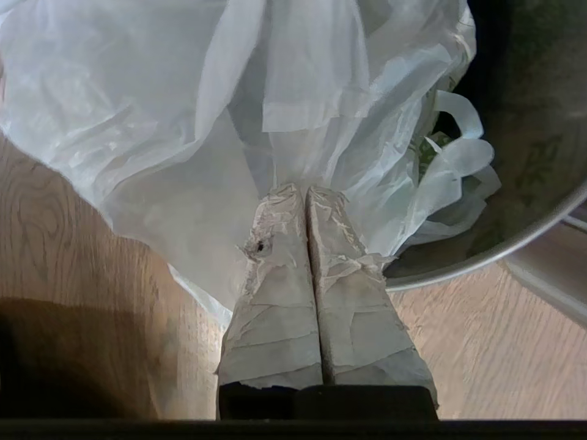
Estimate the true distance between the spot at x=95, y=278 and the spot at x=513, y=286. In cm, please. 51.4
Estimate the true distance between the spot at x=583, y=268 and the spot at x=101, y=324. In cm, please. 52.8
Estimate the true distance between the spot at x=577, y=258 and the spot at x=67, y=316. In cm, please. 56.6
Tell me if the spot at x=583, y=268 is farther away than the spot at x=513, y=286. no
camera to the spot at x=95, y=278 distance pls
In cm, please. 47.6
